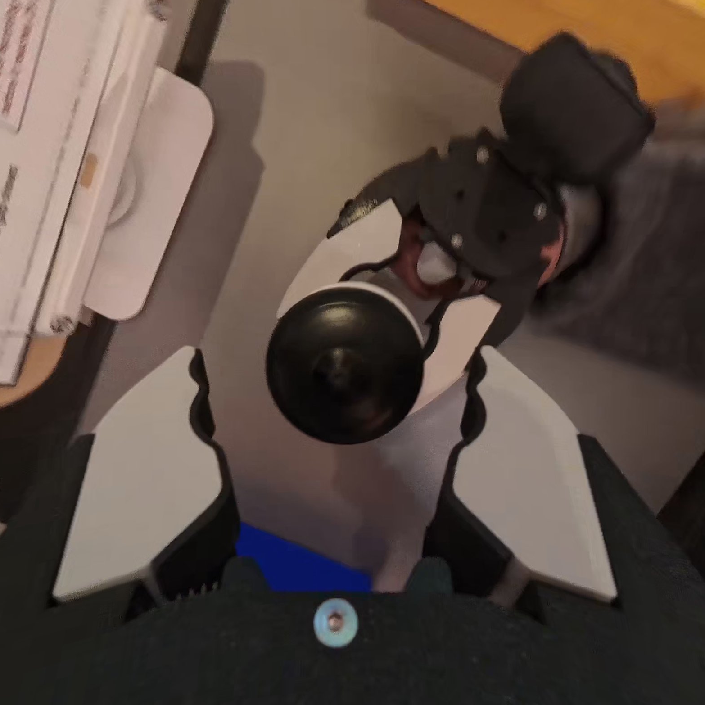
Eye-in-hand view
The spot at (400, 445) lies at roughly 36.7 centimeters from the camera.
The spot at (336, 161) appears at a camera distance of 33.6 centimeters.
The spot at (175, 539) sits 6.0 centimeters from the camera.
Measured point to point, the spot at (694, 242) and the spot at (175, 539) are 35.4 centimeters apart.
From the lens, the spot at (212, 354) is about 36.0 centimeters away.
